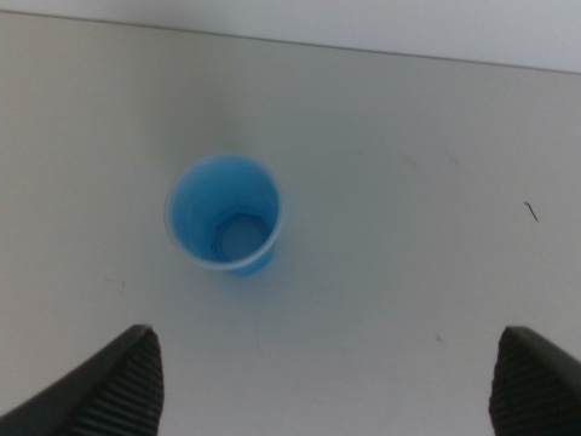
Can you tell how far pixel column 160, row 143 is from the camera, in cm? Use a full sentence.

From the lens, pixel column 160, row 143 is about 42.6 cm away.

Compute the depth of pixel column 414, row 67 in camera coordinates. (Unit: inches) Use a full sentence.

Pixel column 414, row 67 is at a depth of 17.9 in.

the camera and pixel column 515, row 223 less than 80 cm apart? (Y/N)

Y

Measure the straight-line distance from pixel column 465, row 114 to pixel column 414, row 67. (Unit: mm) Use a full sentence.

The distance from pixel column 465, row 114 to pixel column 414, row 67 is 58 mm.

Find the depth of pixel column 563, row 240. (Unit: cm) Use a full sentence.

The estimated depth of pixel column 563, row 240 from the camera is 40.3 cm.

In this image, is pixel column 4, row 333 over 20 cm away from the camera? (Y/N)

Y

